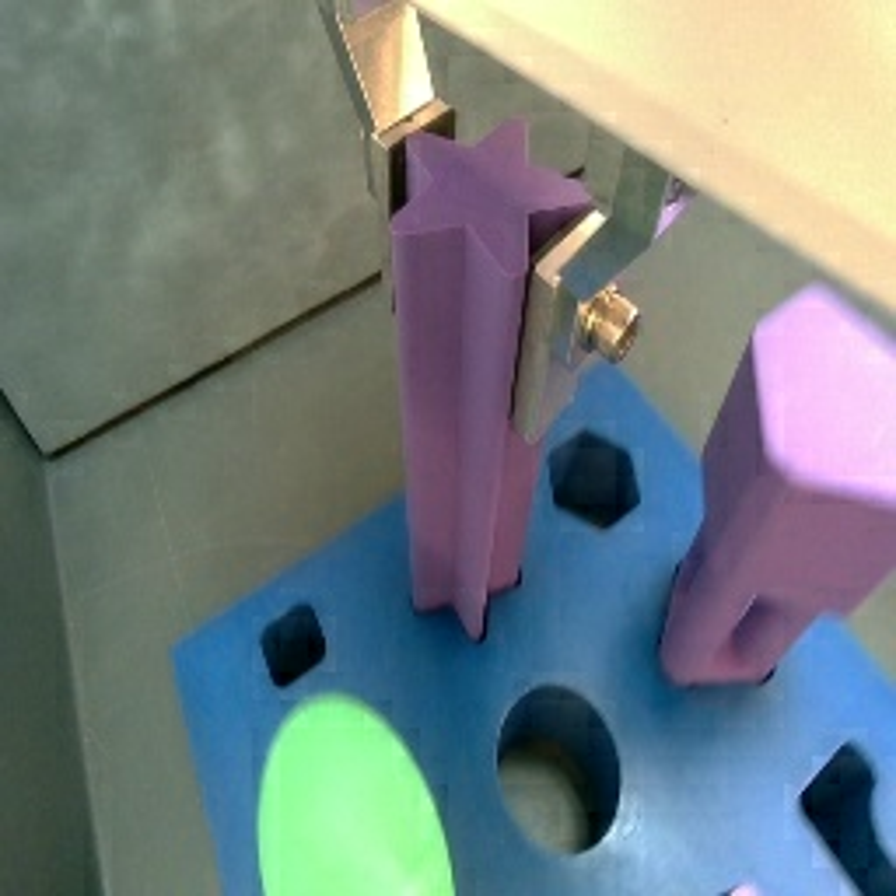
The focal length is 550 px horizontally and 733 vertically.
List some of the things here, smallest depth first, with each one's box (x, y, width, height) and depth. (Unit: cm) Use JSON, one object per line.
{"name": "purple hexagonal prism", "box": [392, 122, 200, 515], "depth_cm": 11.2}
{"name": "purple hexagonal prism", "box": [662, 284, 234, 402], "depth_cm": 12.8}
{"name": "blue board with holes", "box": [175, 368, 721, 528], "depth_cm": 18.7}

